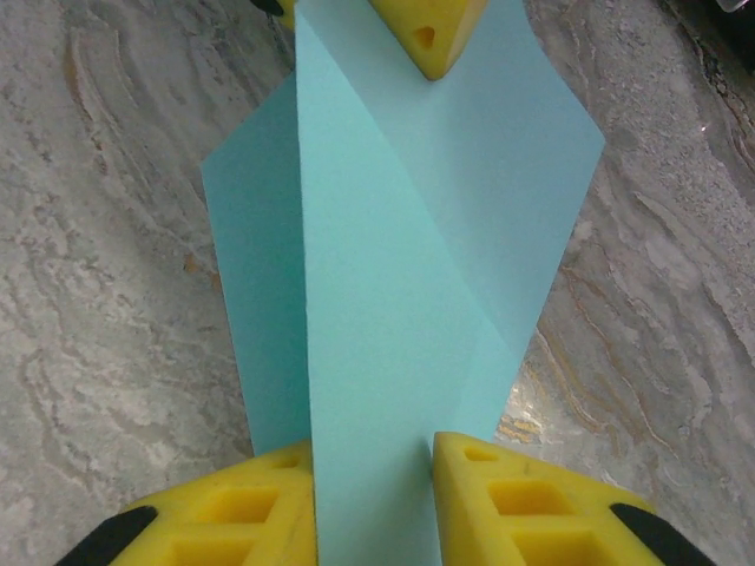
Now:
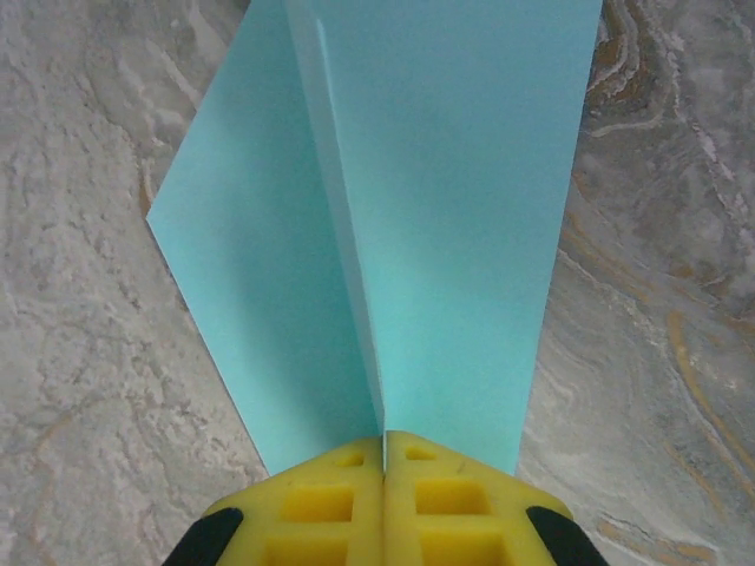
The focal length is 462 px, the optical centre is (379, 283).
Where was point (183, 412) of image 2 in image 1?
[88, 266]
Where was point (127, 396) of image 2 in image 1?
[24, 242]
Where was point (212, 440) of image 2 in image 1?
[118, 296]
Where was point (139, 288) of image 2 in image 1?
[53, 143]
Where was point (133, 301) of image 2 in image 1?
[44, 154]
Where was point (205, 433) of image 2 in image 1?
[111, 289]
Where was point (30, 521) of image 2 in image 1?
out of view
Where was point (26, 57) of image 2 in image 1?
out of view
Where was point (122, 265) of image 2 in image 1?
[34, 118]
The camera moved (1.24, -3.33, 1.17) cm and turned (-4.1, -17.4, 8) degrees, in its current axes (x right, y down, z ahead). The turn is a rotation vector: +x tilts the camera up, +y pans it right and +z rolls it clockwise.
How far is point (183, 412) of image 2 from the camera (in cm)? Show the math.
Match in image 1: (88, 266)
Lens distortion: small
With the camera's turn undone = (88, 266) rotated by (4.1, 17.4, -8) degrees = (254, 264)
Shift in y = 264 - 412 = -148 px
Pixels from centre = 264 - 283 = -19 px
Depth = (focal length · move down - pixels from centre · move ahead) / shift = (462 · (-3.33) - (-19) · 1.17) / (-148) = (-1538.46 - (-22.23)) / (-148) = -1516.23 / (-148) = 10.2 cm
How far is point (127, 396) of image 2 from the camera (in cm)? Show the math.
Match in image 1: (24, 242)
Lens distortion: small
With the camera's turn undone = (24, 242) rotated by (4.1, 17.4, -8) degrees = (204, 251)
Shift in y = 251 - 396 = -145 px
Pixels from centre = 251 - 283 = -32 px
Depth = (focal length · move down - pixels from centre · move ahead) / shift = (462 · (-3.33) - (-32) · 1.17) / (-145) = (-1538.46 - (-37.44)) / (-145) = -1501.02 / (-145) = 10.4 cm
